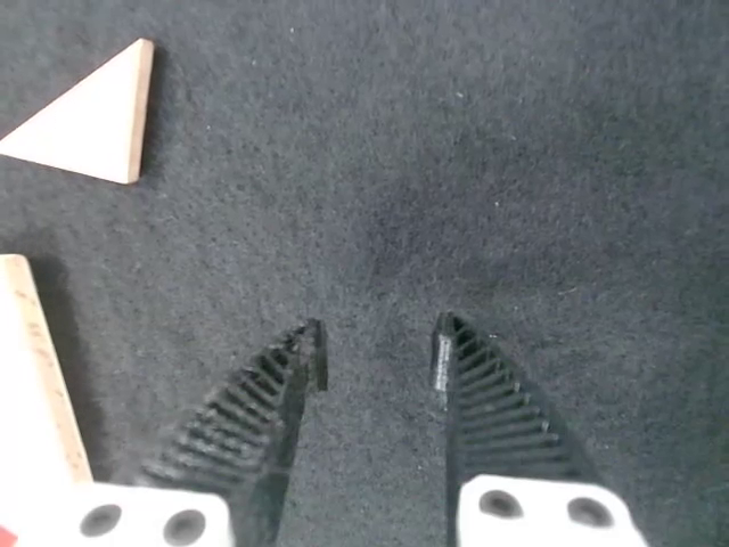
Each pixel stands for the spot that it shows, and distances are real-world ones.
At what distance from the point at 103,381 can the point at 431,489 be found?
102 mm

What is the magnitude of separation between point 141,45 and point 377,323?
9.2cm

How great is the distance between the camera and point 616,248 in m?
0.133

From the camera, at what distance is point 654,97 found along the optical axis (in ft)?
0.408

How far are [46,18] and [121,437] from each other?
0.118 metres

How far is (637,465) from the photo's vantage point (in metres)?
0.146

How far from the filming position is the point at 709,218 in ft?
0.426

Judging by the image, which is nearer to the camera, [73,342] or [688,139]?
[688,139]

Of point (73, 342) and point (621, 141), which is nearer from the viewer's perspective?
point (621, 141)

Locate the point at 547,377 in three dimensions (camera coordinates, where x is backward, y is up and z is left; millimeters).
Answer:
(-143, -31, -52)

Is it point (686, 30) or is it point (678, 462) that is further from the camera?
point (678, 462)

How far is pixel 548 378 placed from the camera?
14.3 cm

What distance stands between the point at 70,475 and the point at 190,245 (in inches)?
3.15

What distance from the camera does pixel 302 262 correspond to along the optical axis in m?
0.140

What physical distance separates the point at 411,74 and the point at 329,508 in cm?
12.6

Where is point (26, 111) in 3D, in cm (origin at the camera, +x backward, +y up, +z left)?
(-13.7, 4.1, 8.7)

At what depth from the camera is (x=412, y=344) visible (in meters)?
0.143

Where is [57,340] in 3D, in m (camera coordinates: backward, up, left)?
(-0.152, -0.022, 0.087)

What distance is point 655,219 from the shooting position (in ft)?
0.429

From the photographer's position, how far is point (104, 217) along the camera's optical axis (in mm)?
142

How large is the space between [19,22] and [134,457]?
12.5 centimetres
